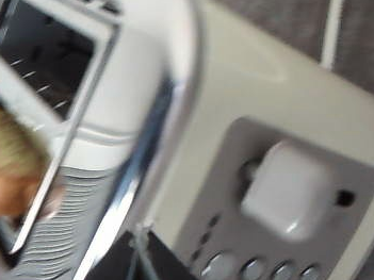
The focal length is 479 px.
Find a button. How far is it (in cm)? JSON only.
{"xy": [288, 192], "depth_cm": 16.2}
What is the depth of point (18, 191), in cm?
21.1
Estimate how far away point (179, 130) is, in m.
0.16
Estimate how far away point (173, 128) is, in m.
0.16
